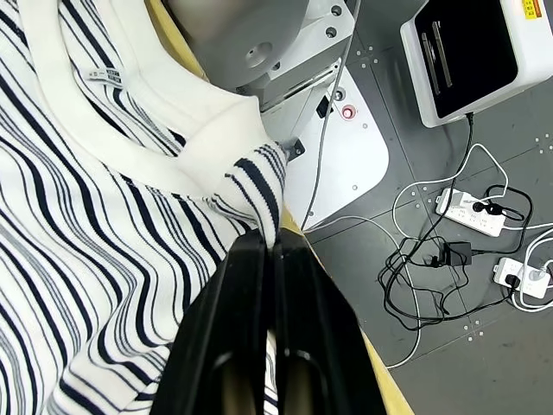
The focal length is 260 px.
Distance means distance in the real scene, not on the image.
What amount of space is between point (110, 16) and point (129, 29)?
1.1 centimetres

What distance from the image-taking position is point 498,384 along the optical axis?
964mm

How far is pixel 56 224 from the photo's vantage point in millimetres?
119

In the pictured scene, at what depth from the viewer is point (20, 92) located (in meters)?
0.11

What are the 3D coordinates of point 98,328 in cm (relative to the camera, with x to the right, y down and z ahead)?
(-8.3, 4.9, 12.0)

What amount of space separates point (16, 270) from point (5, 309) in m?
0.02

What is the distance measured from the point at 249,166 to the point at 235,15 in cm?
10.7

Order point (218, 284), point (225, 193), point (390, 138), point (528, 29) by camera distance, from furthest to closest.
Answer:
point (390, 138), point (528, 29), point (225, 193), point (218, 284)

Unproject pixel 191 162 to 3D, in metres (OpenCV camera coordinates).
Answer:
(-0.035, -0.024, 0.103)

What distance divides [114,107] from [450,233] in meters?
1.06

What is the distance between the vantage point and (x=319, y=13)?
0.768 feet

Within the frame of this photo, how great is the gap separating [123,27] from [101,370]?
15.7 cm

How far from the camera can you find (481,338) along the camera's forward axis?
0.95 meters

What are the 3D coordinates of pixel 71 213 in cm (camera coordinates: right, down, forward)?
(-9.5, -0.4, 11.9)

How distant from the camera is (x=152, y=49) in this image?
0.12 meters

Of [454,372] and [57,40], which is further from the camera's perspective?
[454,372]

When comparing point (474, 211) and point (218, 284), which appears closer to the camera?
point (218, 284)

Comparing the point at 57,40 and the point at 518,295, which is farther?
the point at 518,295

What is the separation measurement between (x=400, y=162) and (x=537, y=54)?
0.41 m

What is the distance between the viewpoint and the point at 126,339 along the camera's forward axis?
11.8cm

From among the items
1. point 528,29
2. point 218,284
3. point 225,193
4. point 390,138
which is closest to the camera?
point 218,284

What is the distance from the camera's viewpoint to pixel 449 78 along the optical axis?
0.70 meters

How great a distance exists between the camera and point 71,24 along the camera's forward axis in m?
0.12
